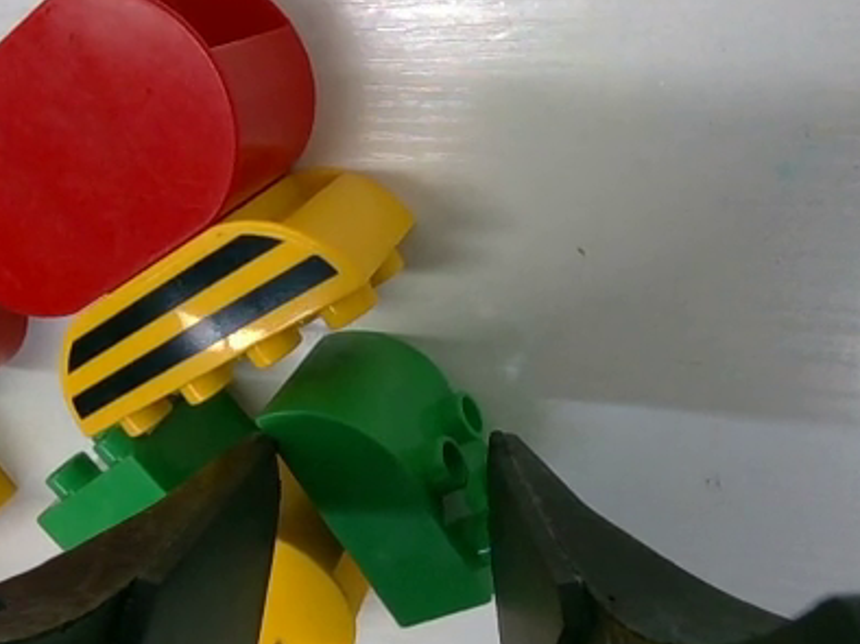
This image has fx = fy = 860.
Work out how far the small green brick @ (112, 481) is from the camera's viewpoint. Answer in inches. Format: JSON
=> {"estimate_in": 6.2}
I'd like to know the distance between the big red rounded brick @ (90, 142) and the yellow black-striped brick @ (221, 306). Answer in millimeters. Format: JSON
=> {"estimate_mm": 31}
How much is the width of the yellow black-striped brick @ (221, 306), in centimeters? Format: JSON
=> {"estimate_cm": 2.3}
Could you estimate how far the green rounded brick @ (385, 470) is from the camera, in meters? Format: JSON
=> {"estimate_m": 0.140}
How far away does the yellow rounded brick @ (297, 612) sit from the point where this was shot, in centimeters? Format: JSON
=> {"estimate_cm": 15.8}
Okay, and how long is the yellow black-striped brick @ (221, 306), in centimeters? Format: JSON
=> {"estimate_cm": 6.8}
